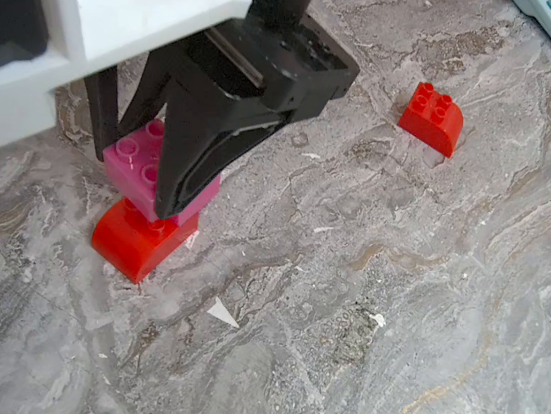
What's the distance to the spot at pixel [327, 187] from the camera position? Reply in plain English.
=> 0.320 meters from the camera.
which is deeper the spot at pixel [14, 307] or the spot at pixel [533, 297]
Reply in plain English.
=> The spot at pixel [533, 297], by depth.
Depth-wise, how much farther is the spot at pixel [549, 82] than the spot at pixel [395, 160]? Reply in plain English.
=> The spot at pixel [549, 82] is 0.084 meters farther back.
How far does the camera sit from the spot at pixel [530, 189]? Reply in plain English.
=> 0.356 meters, roughly.
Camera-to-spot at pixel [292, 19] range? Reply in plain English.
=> I'd estimate 0.176 meters.
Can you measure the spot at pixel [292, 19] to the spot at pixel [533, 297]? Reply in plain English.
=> My estimate is 0.244 meters.
